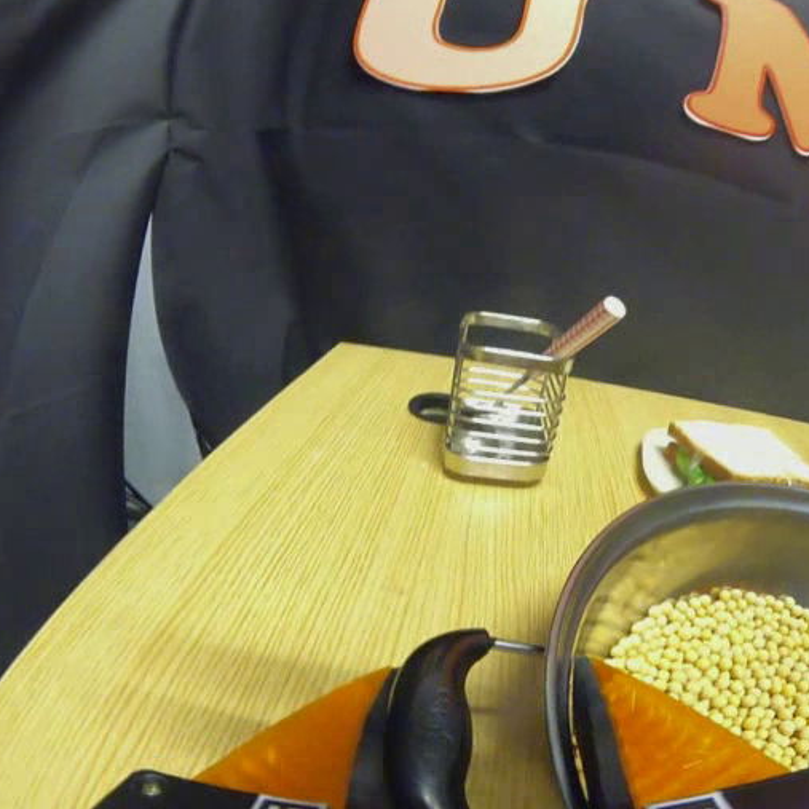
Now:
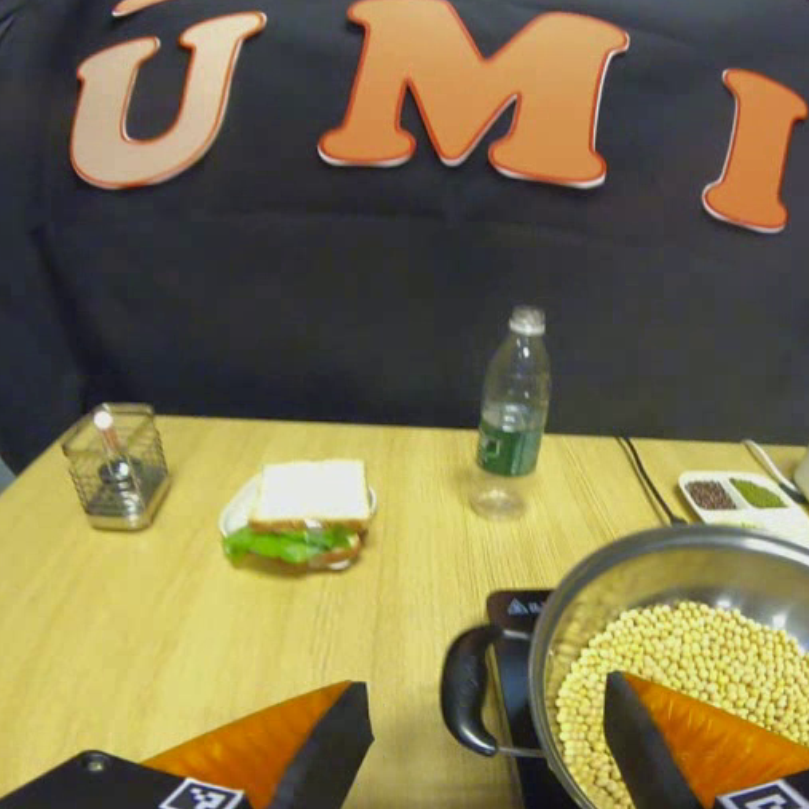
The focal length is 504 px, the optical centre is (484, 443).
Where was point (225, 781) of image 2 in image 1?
on the gripper
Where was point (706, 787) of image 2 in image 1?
on the gripper
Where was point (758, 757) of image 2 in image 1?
on the gripper
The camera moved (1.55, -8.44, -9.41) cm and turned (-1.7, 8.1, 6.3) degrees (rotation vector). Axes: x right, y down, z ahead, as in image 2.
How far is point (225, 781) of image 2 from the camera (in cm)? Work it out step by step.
In image 1: it moves with the camera, so can't triangulate
Estimated depth ≈ 7.5 cm
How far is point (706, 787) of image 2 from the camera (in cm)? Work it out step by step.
In image 1: it moves with the camera, so can't triangulate
Estimated depth ≈ 7.8 cm
